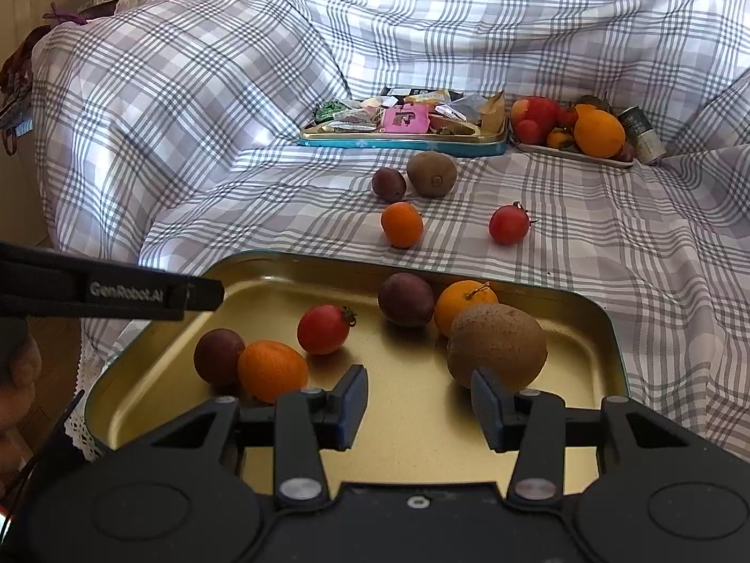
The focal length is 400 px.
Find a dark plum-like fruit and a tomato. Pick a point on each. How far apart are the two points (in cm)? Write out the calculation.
Dark plum-like fruit: pixel (389, 183), depth ~ 40.7 cm
Tomato: pixel (508, 225), depth ~ 34.3 cm
Offset across the image ~ 12.1 cm
Depth offset = 40.7 - 34.3 = 6.4 cm
Total distance = sqrt(offset across the image**2 + depth offset**2) = sqrt(12.1**2 + 6.4**2) = 13.7 cm
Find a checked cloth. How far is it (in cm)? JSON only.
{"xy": [679, 247], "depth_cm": 32.8}
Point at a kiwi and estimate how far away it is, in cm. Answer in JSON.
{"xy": [432, 173], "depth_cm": 40.9}
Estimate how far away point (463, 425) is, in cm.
22.6
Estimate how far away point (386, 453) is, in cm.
21.1
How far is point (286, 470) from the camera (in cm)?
6.1
